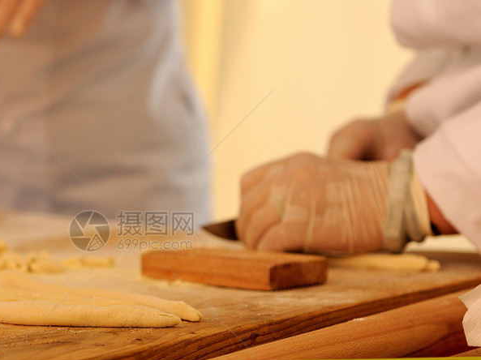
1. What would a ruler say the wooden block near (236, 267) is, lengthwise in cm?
11.6 cm
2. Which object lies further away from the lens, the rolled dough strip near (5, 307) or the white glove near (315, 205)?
the white glove
